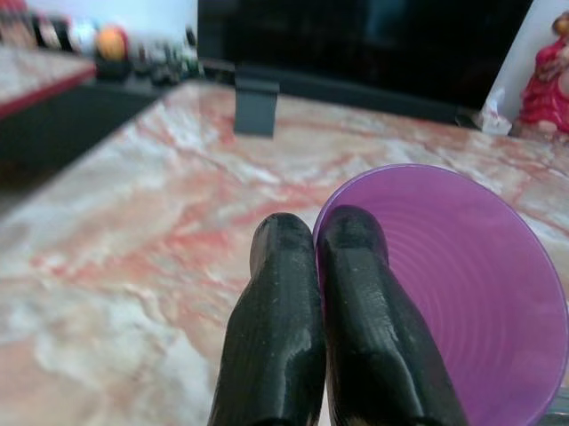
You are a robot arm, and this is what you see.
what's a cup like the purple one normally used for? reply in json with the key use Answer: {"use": "holding drinks"}
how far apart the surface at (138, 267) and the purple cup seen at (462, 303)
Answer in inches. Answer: 10.4
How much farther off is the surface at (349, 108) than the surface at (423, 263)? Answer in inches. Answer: 25.1
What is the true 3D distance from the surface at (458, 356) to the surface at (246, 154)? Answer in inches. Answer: 17.1
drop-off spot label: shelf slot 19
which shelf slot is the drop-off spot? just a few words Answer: shelf slot 19
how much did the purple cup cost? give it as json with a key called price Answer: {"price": "can't tell from the photo"}
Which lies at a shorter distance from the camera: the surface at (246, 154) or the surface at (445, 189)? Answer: surface at (445, 189)
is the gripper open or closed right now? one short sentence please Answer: the gripper looks closed, with its two fingers pinched together on the rim.
